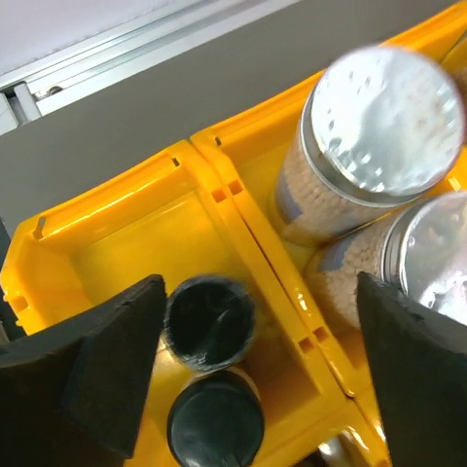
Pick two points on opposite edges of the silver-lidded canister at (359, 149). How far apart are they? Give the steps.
Actual size ≈ 5.4 cm
Edge pixels: (298, 126), (440, 180)
Size in pixels = √((440 - 298)² + (180 - 126)²) = 152 px
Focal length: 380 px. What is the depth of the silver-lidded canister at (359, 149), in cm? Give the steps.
Distance from the camera = focal length · actual size / size in pixels = 380 · 5.4 / 152 = 13.5 cm
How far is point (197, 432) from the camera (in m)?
0.154
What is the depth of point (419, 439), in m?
0.090
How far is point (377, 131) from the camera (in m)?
0.132
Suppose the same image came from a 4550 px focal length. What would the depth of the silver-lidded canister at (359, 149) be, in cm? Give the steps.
Distance from the camera = focal length · actual size / size in pixels = 4550 · 5.4 / 152 = 161.6 cm
